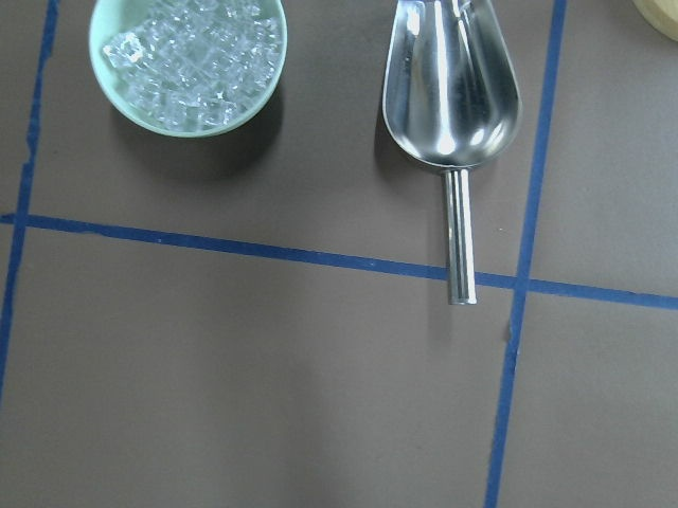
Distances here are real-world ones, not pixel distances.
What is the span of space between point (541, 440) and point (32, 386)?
407mm

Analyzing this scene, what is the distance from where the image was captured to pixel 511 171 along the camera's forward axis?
388 mm

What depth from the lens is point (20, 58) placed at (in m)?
0.391

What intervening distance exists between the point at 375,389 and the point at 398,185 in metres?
0.163

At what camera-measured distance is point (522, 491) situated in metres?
0.386

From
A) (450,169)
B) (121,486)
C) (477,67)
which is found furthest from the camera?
(121,486)

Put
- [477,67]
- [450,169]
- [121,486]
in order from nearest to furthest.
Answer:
[450,169] → [477,67] → [121,486]

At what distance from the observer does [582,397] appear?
0.387 m

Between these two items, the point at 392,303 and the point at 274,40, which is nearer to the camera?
the point at 274,40

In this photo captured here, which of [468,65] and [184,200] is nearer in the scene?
[468,65]

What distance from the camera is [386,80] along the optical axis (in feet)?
1.161

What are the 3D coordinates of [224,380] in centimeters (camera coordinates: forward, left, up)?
(38.8, 9.2, -10.2)

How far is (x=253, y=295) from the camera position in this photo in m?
0.388

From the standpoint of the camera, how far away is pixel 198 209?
389 mm

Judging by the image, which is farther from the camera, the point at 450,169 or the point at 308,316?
the point at 308,316

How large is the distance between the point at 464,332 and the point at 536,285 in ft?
0.224

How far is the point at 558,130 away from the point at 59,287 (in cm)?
41.5

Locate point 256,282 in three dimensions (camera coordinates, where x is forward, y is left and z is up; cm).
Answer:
(38.8, 6.6, -2.4)

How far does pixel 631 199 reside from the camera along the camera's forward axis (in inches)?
15.26

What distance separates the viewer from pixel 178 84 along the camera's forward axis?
1.152ft

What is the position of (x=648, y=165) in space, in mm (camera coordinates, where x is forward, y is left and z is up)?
(388, -245, 69)

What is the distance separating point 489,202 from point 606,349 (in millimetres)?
148

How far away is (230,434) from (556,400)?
25.9 centimetres
